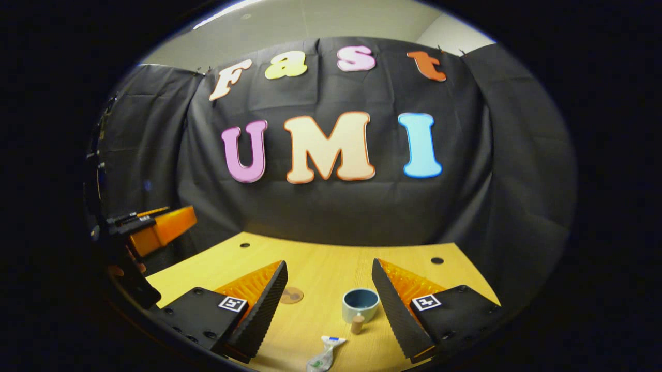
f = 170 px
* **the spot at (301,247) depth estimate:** 73.6 cm
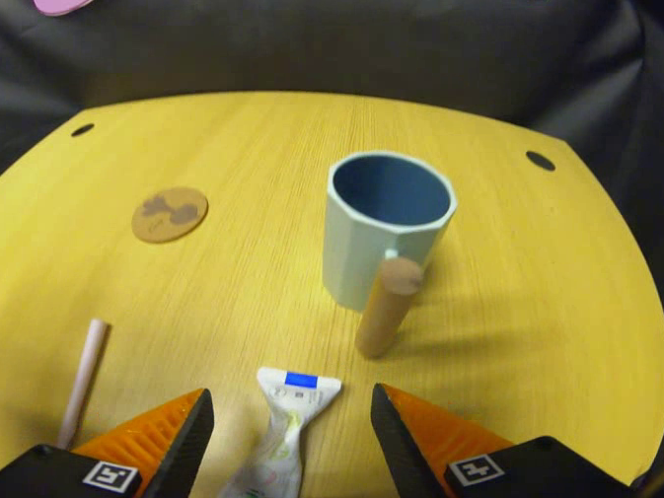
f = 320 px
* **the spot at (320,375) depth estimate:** 18.9 cm
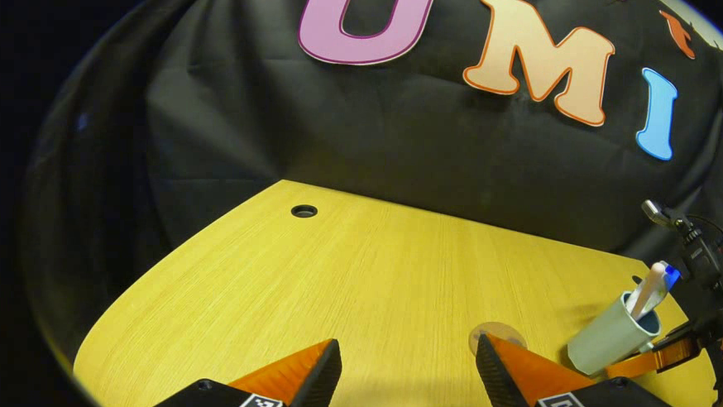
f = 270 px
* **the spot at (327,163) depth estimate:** 58.8 cm
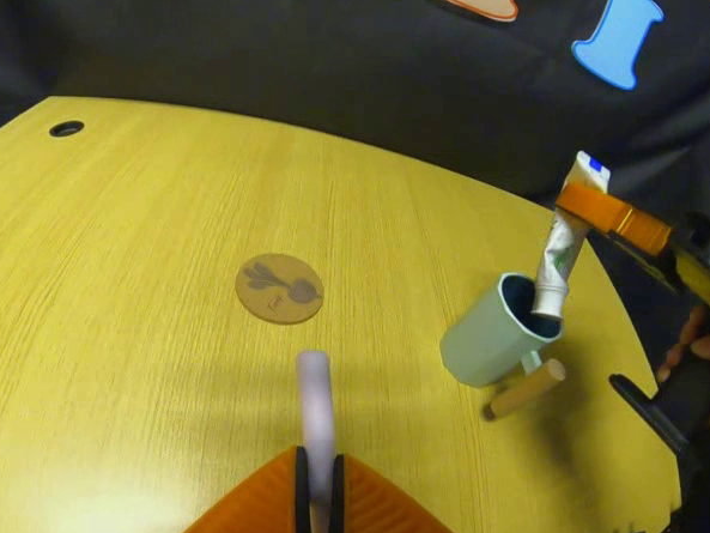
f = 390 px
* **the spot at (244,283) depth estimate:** 35.0 cm
